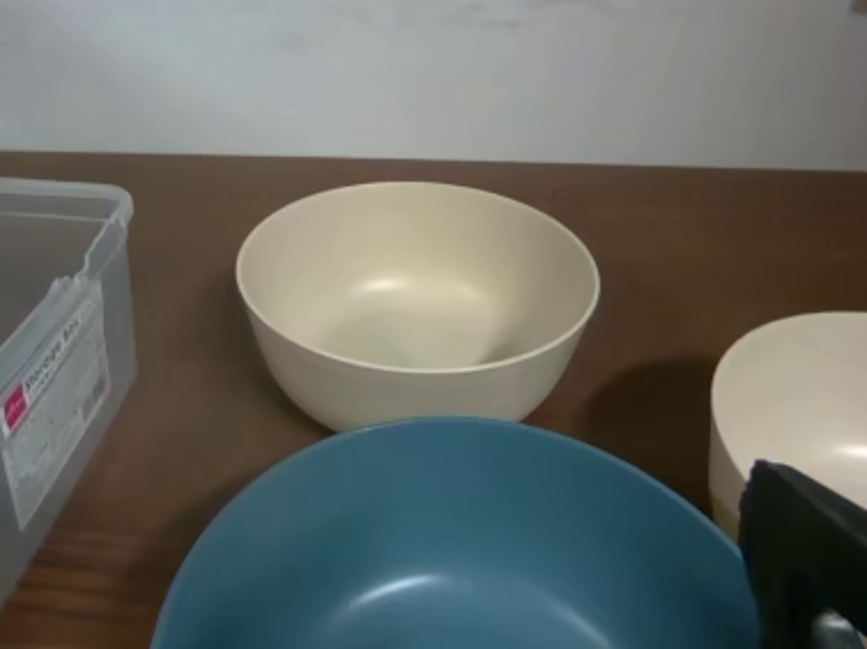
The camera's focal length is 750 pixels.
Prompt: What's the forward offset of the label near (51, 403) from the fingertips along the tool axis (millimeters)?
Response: 155 millimeters

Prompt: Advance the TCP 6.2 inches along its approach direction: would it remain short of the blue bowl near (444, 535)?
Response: no

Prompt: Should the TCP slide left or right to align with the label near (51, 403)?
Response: left

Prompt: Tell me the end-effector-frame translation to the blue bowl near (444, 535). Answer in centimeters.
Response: right: 3.5 centimeters / down: 13.4 centimeters / forward: 12.4 centimeters

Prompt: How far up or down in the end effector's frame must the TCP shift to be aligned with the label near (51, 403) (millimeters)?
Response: down: 102 millimeters

